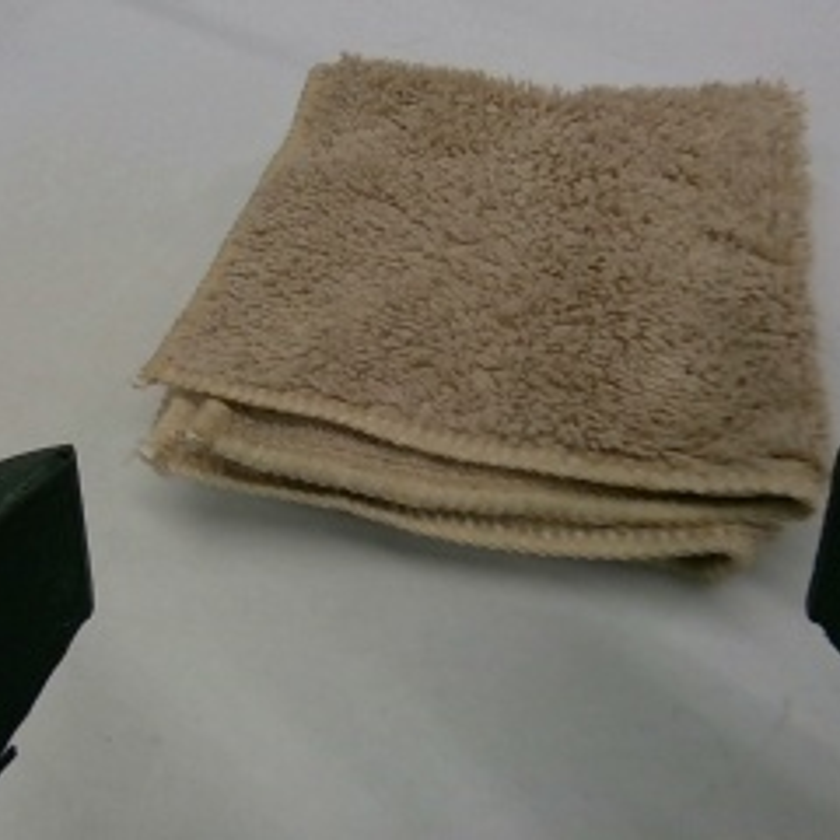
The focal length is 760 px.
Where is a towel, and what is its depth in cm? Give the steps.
Location: (484, 358)
Endpoints: (195, 294), (814, 332)
Span in pixels = sqrt((814 - 195)**2 + (332 - 294)**2) = 620 px
Actual span ~ 12.9 cm
Depth = focal length * actual span / span in pixels = 760 * 12.9 / 620 = 15.8 cm
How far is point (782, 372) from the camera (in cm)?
14.0
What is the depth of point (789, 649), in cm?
12.8
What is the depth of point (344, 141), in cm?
19.8
